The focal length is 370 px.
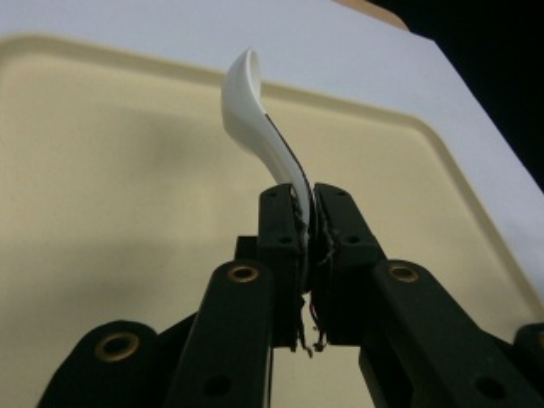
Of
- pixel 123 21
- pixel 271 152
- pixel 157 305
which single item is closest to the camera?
pixel 271 152

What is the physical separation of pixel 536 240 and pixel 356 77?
258 millimetres

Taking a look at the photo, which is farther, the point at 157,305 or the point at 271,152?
the point at 157,305

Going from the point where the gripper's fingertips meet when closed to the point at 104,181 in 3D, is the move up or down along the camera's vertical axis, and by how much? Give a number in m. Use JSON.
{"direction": "up", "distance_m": 0.019}

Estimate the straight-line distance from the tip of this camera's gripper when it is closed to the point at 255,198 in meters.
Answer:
0.120

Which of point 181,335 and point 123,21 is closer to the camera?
point 181,335

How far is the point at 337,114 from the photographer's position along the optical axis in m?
0.332

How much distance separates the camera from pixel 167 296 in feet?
0.563

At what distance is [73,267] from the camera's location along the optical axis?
0.158 meters

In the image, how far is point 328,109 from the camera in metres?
0.327

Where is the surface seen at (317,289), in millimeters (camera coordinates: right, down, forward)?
(11, 21, 89)

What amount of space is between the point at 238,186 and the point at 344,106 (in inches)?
6.14

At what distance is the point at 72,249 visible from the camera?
0.162 metres

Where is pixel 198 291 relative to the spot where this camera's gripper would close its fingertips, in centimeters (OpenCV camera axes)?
(-4.4, 3.5, 6.7)

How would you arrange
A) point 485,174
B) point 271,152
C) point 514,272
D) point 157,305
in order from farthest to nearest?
point 485,174 → point 514,272 → point 157,305 → point 271,152

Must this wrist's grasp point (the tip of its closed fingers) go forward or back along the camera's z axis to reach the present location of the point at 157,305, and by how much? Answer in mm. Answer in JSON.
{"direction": "forward", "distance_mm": 53}

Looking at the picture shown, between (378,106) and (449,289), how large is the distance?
0.200 meters

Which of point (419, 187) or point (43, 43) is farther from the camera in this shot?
point (419, 187)

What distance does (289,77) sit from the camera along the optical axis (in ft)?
1.091

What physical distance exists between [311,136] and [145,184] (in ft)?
0.480

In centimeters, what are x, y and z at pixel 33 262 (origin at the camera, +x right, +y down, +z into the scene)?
(-10.0, 2.5, 15.2)

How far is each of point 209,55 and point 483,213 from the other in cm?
28.2

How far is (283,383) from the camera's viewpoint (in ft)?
0.578

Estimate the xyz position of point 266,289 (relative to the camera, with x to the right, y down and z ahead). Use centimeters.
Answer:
(-0.1, 1.6, 6.8)

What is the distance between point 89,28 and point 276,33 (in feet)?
0.601

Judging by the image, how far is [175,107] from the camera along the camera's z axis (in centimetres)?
24.0

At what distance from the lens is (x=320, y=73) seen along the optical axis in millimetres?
364
